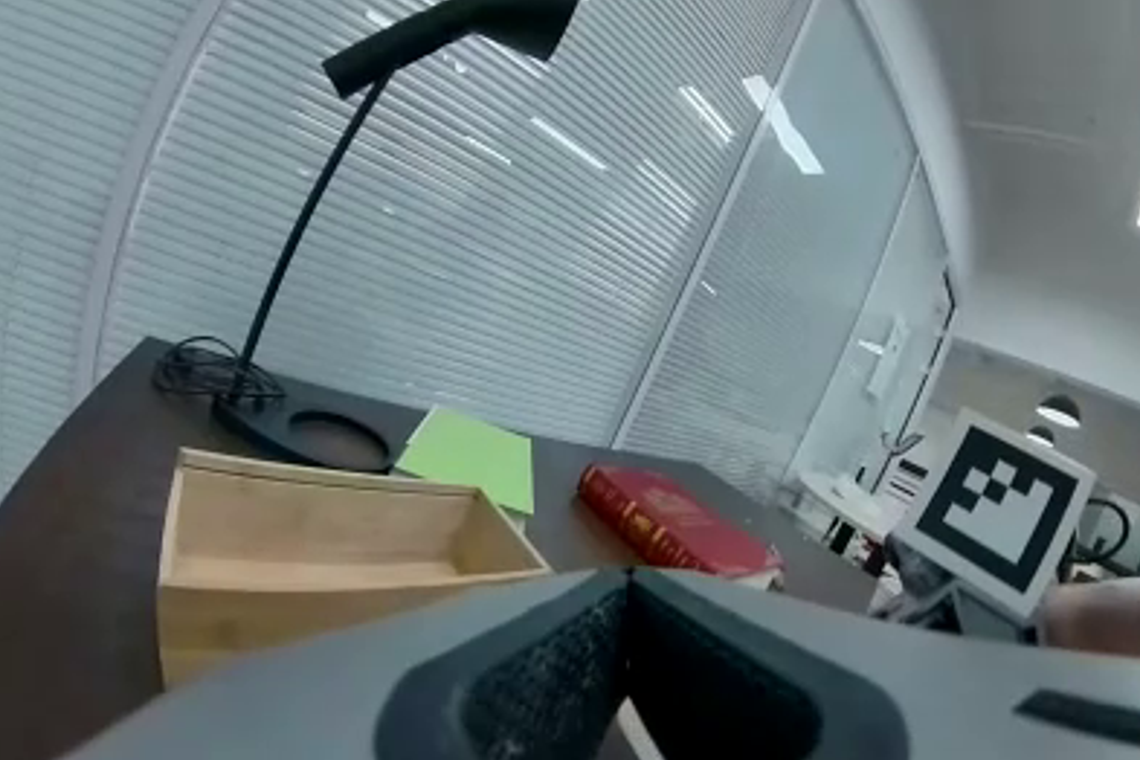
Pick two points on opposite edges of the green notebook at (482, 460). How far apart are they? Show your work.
Actual size ≈ 15.7 cm
Opposite edges: (414, 436), (531, 477)
Size in the image = √((531 − 414)² + (477 − 436)²) = 124 px
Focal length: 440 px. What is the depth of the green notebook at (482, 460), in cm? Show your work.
Distance = focal length × actual size / size in the image = 440 × 15.7 / 124 = 55.7 cm
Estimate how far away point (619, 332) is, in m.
1.03
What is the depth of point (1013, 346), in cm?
293.0
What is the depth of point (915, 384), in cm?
303.6
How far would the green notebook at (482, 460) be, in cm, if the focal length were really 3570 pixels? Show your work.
Distance = focal length × actual size / size in the image = 3570 × 15.7 / 124 = 452.0 cm
